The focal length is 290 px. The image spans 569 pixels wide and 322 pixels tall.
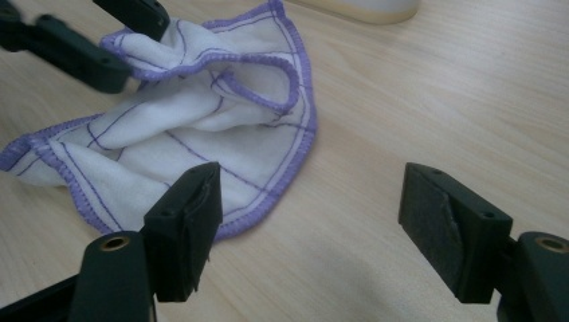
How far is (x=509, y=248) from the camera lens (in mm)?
67

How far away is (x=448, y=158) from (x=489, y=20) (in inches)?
6.12

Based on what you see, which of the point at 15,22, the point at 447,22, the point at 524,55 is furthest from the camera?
the point at 447,22

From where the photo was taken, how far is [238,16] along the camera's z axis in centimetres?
25.6

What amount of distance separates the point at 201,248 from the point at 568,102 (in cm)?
23.7

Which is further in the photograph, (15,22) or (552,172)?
(552,172)

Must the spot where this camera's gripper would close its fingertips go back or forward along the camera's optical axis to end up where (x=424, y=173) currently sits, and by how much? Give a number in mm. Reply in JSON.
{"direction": "back", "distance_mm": 24}

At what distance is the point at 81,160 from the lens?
6.29 inches

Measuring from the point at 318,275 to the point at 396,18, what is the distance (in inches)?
8.57

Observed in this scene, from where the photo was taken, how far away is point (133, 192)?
0.506ft

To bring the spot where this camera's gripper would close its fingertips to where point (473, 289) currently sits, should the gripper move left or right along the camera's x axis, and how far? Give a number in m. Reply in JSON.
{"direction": "right", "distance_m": 0.037}

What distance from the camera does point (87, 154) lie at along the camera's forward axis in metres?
0.161

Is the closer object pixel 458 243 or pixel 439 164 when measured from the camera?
pixel 458 243

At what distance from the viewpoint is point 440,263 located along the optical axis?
0.262ft

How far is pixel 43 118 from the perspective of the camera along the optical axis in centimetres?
21.3

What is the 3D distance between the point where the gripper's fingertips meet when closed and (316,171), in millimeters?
58

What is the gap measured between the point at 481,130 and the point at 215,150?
16.3 cm

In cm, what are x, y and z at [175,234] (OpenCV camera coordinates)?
(-2.3, 1.6, 6.3)

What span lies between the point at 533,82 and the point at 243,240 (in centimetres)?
21.7

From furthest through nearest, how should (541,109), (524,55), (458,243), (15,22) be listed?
1. (524,55)
2. (541,109)
3. (15,22)
4. (458,243)

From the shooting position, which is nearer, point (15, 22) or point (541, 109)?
point (15, 22)

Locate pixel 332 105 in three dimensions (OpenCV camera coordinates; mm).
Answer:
(33, -38, 198)

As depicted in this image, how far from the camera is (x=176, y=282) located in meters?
0.064

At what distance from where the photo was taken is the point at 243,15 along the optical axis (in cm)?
25.5

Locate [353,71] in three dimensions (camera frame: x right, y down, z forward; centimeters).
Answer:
(5.2, -6.6, 21.6)

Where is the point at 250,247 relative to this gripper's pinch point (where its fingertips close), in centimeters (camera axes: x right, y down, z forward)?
(-2.6, 3.7, 3.5)

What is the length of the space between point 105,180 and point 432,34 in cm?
25.7
